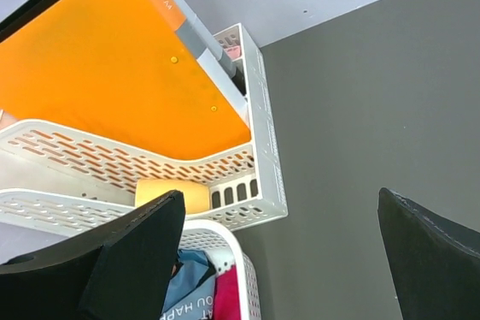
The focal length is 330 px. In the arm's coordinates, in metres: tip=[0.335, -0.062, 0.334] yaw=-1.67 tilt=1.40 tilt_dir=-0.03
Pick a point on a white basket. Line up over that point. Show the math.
White basket: at (48, 157)
Going straight down, the gripper lands at: (378, 286)
Error right in the picture ~ -0.363 m
Error up in the picture ~ 0.143 m
Picture right, in the arm's axes = (cos(yaw), sin(yaw)) = (cos(-1.67), sin(-1.67)) = (-0.099, -0.995)
Picture up, in the arm's axes = (-sin(yaw), cos(yaw)) = (0.995, -0.099)
Move = error right * picture right + error up * picture up = -0.363 * (-0.099, -0.995) + 0.143 * (0.995, -0.099) = (0.178, 0.347) m
Target = tip + move = (0.335, -0.062) + (0.178, 0.347) = (0.513, 0.285) m
Length of the move = sqrt(0.178**2 + 0.347**2) = 0.390 m
Lined up before moving (within 0.02 m)? 0.390 >= 0.02, so no
